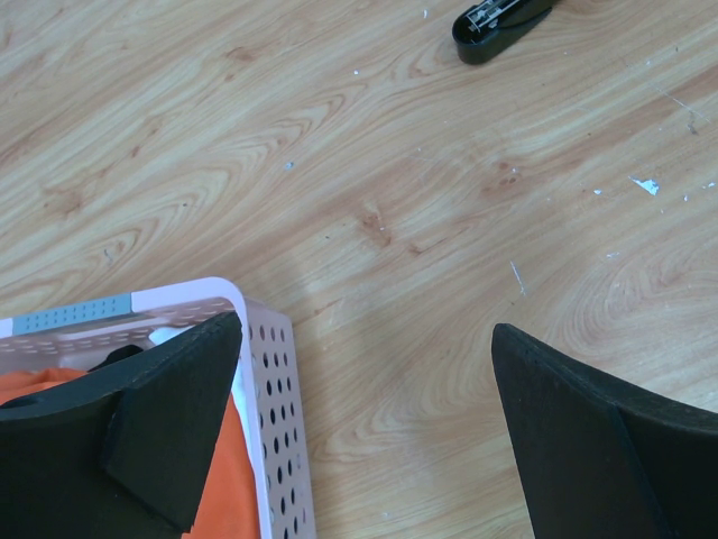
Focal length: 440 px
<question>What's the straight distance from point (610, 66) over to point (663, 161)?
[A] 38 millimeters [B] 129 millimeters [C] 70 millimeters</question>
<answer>C</answer>
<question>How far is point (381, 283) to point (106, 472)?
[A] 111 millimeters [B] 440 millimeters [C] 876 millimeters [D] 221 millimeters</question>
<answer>D</answer>
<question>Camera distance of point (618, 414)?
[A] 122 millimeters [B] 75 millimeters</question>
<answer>B</answer>
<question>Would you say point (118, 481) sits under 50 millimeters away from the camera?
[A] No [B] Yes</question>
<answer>A</answer>
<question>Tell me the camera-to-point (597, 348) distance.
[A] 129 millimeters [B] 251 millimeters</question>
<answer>B</answer>
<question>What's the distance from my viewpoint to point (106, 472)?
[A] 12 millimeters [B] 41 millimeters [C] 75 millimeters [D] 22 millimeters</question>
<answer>C</answer>
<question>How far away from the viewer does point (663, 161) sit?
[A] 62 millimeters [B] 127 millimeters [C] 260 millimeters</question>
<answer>C</answer>
